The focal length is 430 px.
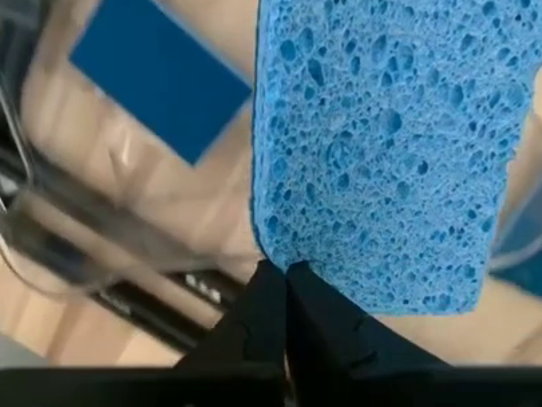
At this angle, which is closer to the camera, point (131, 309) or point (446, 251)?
point (446, 251)

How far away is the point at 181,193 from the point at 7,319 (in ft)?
0.697

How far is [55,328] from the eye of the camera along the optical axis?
0.359m

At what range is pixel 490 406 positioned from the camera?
35mm

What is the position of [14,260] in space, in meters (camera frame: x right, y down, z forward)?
(-0.201, 0.044, 0.325)

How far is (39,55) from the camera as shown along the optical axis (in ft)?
0.915

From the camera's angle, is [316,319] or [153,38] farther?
[153,38]

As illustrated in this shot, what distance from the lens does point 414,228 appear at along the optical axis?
0.379ft

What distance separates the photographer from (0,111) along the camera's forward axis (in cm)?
28.6

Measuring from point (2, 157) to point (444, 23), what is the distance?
0.300 meters

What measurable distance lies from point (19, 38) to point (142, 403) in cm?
29.0

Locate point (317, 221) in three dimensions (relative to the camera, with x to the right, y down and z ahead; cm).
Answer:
(1.2, 0.5, 11.0)

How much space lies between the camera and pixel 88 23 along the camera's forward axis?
25.1 cm

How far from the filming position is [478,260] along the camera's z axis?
120 millimetres

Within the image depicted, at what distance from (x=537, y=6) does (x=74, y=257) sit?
1.022 ft

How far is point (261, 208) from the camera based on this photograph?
0.351 ft

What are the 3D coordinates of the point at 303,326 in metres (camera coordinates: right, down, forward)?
(0.006, 0.023, 0.081)

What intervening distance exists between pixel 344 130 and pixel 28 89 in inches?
10.52

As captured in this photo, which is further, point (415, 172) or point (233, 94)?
point (233, 94)

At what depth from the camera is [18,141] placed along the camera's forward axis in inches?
11.74

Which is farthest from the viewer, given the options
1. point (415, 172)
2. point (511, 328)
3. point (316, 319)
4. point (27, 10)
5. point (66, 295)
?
point (66, 295)

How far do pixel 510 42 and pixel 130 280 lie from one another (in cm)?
28.8

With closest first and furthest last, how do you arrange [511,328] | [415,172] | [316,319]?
[316,319] → [415,172] → [511,328]
